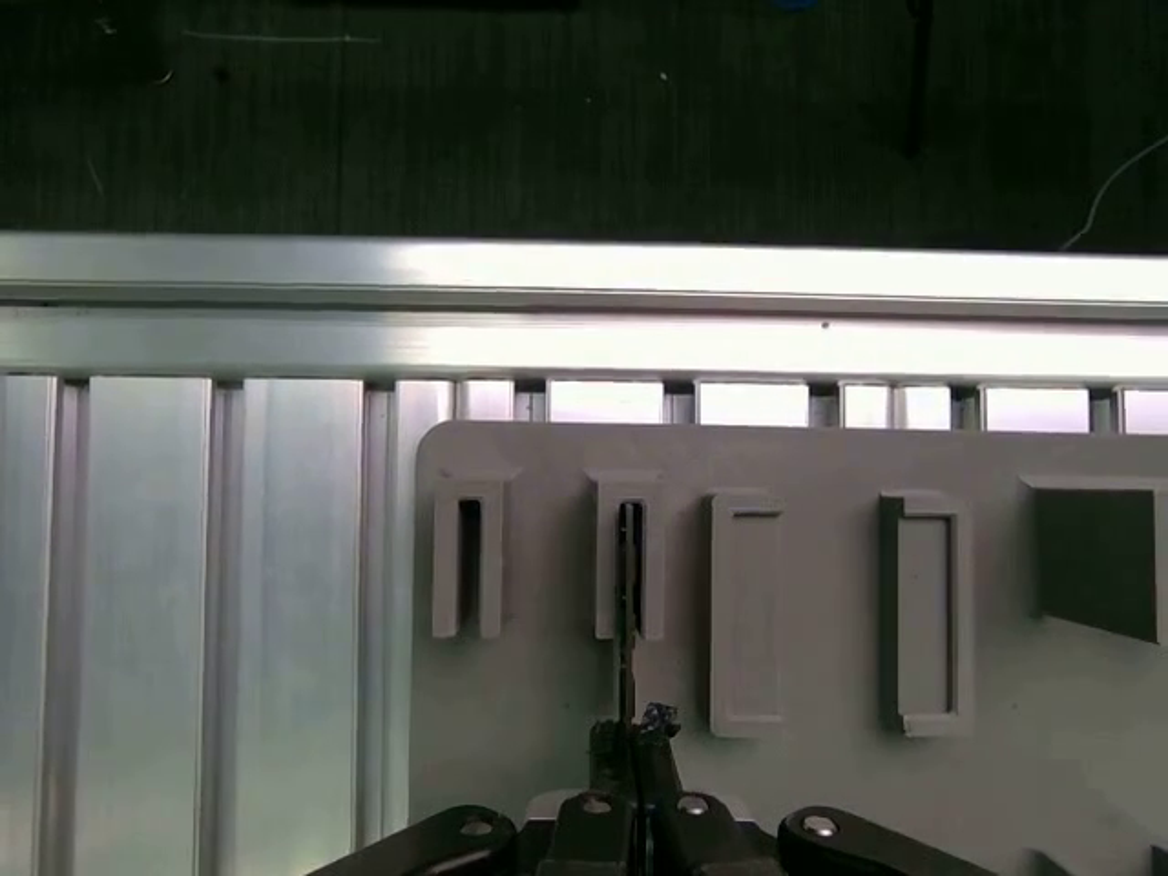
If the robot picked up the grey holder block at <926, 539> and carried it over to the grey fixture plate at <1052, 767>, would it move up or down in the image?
down
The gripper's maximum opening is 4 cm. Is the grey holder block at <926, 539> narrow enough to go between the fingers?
yep
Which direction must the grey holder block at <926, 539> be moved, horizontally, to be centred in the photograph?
left
